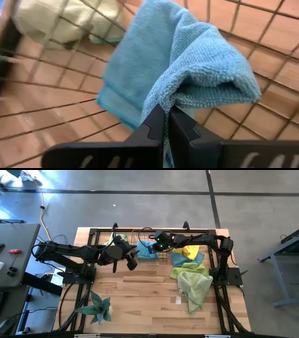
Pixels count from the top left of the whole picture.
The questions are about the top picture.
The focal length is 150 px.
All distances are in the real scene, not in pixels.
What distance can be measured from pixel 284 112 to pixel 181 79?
0.12 m

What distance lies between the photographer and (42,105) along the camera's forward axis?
0.977 ft

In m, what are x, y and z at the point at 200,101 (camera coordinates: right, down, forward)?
(0.031, 0.011, 0.095)

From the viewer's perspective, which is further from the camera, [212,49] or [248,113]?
[248,113]

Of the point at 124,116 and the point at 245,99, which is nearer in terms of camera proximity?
the point at 245,99

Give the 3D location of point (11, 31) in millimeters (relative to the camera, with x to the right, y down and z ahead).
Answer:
(-338, -127, 360)

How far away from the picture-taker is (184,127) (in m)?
0.07

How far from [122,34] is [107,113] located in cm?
12.1

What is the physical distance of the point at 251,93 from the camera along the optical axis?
8.8cm

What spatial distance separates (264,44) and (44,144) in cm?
37.4

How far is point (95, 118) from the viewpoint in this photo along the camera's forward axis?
23.4 cm

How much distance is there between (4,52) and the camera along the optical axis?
35.0cm

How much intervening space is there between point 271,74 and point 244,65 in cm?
8.5

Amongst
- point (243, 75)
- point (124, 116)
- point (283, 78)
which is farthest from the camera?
point (124, 116)

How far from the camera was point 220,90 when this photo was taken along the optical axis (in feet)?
0.31

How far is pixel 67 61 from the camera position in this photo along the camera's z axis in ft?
0.92

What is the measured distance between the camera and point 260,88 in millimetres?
149

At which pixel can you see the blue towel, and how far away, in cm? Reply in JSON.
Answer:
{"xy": [187, 79], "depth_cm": 9.6}
